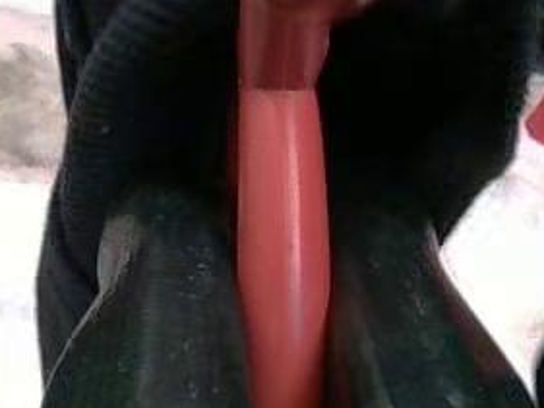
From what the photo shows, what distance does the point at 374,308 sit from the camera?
66 mm

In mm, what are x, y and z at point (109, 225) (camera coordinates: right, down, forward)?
(-18, 2, 85)

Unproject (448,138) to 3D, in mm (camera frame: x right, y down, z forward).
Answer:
(20, -8, 92)

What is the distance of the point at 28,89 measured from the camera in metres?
1.14

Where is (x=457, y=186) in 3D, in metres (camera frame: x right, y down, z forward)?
(0.022, -0.002, 0.096)

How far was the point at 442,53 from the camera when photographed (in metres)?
0.08

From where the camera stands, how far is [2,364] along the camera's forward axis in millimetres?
891

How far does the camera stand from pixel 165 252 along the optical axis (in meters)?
0.07

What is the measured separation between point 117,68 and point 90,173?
0.052ft

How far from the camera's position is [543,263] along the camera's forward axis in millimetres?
1059

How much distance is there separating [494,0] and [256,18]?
0.03 metres

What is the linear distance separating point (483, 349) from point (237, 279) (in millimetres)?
22

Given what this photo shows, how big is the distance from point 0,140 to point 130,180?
105.7 centimetres

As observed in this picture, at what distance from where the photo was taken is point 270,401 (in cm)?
6.5

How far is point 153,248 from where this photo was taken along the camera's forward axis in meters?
0.07

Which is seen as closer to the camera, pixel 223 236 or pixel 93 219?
pixel 223 236

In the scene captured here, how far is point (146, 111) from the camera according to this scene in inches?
3.32

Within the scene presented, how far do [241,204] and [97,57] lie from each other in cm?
2.6
